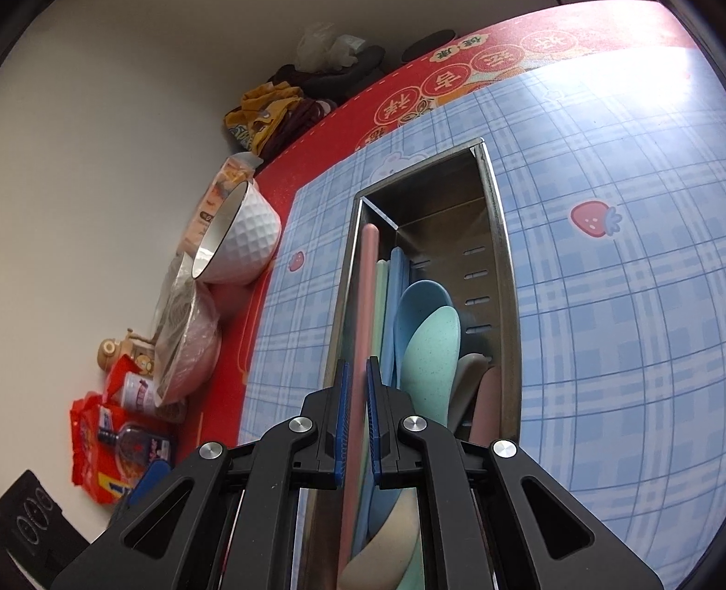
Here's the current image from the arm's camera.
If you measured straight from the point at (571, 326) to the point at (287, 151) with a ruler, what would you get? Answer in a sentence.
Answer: They're about 584 millimetres apart.
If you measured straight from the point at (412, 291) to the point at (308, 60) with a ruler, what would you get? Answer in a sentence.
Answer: They're about 974 millimetres apart.
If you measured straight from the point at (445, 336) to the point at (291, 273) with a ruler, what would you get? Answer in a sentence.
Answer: They're about 214 millimetres apart.
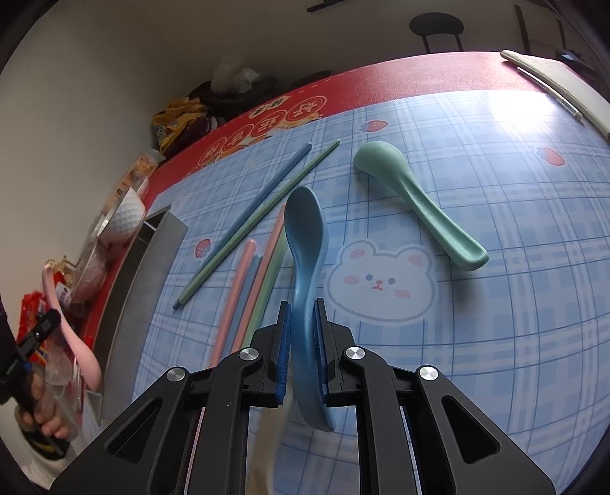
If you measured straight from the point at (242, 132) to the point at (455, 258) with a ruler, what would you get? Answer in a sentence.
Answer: They're about 416 millimetres apart.
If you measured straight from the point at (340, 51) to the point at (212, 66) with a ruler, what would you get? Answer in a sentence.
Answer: They're about 657 millimetres apart.
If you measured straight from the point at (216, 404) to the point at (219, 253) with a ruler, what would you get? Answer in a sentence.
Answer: They're about 170 millimetres apart.
